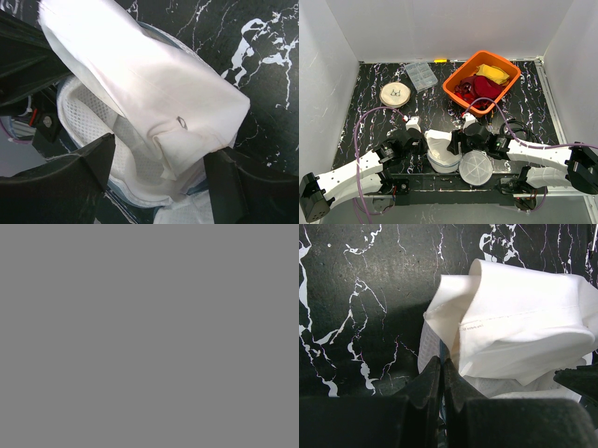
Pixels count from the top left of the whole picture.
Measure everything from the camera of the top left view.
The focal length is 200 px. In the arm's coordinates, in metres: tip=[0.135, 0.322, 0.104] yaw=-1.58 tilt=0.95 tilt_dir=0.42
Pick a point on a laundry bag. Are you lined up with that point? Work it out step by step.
Laundry bag: at (84, 118)
Going straight down, the gripper lands at: (157, 138)
Gap right in the image ≈ -0.089 m
Gap up in the image ≈ 0.011 m
Image right, in the arm's axes = (cos(yaw), sin(yaw)) = (cos(-1.58), sin(-1.58)) = (-0.009, -1.000)
Image up, in the arm's axes = (-sin(yaw), cos(yaw)) = (1.000, -0.009)
Move = gap right · image right + gap up · image up = -0.089 · (-0.009, -1.000) + 0.011 · (1.000, -0.009) = (0.012, 0.089) m
Target = tip + move = (0.135, 0.322) + (0.012, 0.089) = (0.147, 0.411) m
Length of the move = √(0.012² + 0.089²) = 0.090 m
Lined up (within 0.02 m)? 0.090 ≥ 0.02, so no
